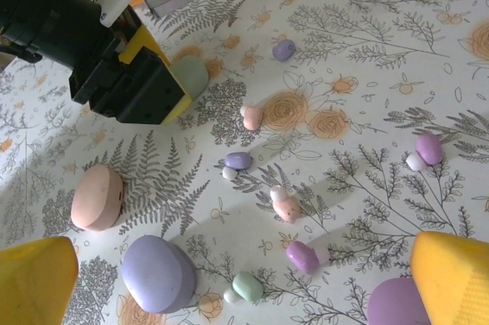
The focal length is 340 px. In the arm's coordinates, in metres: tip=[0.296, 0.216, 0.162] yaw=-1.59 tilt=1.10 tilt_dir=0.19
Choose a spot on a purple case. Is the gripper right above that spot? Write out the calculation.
Purple case: at (157, 270)
Going straight down, the gripper lands at: (335, 308)
Gap right in the image ≈ -0.114 m
Gap up in the image ≈ 0.027 m
Image right, in the arm's axes = (cos(yaw), sin(yaw)) = (cos(-1.59), sin(-1.59)) = (-0.019, -1.000)
Image up, in the arm's axes = (-sin(yaw), cos(yaw)) = (1.000, -0.019)
Move = gap right × image right + gap up × image up = -0.114 × (-0.019, -1.000) + 0.027 × (1.000, -0.019) = (0.029, 0.113) m
Goal = tip + move = (0.296, 0.216) + (0.029, 0.113) = (0.325, 0.329) m
Length of the move = √(0.029² + 0.113²) = 0.117 m
Lined up (within 0.02 m)? 0.117 ≥ 0.02, so no
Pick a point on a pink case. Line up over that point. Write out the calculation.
Pink case: at (98, 194)
Going straight down, the gripper lands at: (335, 308)
Gap right in the image ≈ -0.185 m
Gap up in the image ≈ 0.095 m
Image right, in the arm's axes = (cos(yaw), sin(yaw)) = (cos(-1.59), sin(-1.59)) = (-0.019, -1.000)
Image up, in the arm's axes = (-sin(yaw), cos(yaw)) = (1.000, -0.019)
Move = gap right × image right + gap up × image up = -0.185 × (-0.019, -1.000) + 0.095 × (1.000, -0.019) = (0.099, 0.183) m
Goal = tip + move = (0.296, 0.216) + (0.099, 0.183) = (0.395, 0.399) m
Length of the move = √(0.099² + 0.183²) = 0.208 m
Already lined up (within 0.02 m)? 0.208 ≥ 0.02, so no
